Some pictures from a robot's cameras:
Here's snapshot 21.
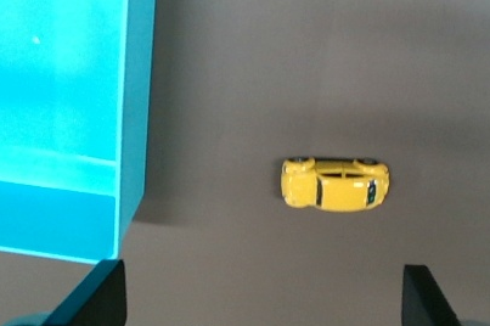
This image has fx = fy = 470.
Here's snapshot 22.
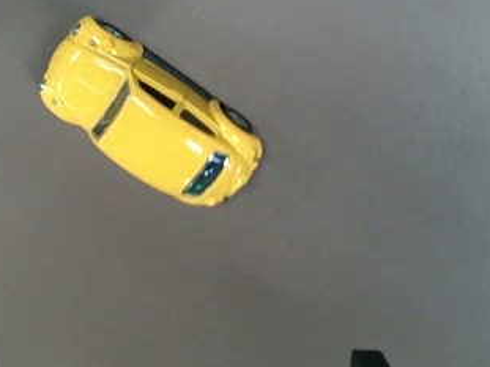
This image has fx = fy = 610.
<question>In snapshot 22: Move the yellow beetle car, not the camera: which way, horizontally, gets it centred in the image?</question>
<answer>right</answer>
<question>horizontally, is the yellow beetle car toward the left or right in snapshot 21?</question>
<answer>right</answer>
